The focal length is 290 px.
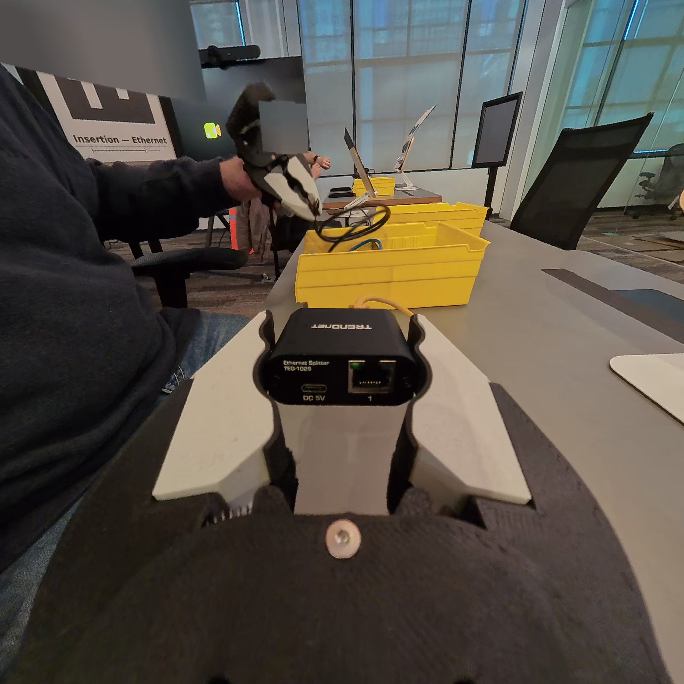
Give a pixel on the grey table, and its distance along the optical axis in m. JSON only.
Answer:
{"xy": [555, 370], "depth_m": 0.326}

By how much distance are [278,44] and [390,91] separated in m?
1.610

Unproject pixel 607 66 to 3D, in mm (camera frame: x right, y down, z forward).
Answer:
(3596, -3727, 3886)

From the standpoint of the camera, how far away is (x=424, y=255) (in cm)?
42.5

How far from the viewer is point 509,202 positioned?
466.7 cm

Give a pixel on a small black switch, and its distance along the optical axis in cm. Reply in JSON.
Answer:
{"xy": [340, 355], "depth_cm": 9.6}

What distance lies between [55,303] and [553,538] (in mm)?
322

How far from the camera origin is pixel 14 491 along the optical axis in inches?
7.57

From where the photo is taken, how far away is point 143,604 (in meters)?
0.042

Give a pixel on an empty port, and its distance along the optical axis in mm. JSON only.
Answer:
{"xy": [371, 377], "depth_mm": 99}

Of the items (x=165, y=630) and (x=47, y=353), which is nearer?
(x=165, y=630)

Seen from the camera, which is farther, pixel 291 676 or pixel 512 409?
pixel 512 409

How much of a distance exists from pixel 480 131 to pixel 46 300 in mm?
2097

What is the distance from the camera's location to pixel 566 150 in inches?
47.74

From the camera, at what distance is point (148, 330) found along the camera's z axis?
31.6 centimetres

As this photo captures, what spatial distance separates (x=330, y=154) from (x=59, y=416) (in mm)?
5284

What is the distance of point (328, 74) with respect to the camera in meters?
4.077

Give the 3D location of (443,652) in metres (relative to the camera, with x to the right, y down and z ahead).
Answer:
(0.014, 0.042, 0.038)

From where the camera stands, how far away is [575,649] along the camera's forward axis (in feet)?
0.128

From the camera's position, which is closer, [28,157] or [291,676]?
[291,676]

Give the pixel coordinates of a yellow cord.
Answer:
(382,299)

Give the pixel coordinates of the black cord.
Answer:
(354, 228)
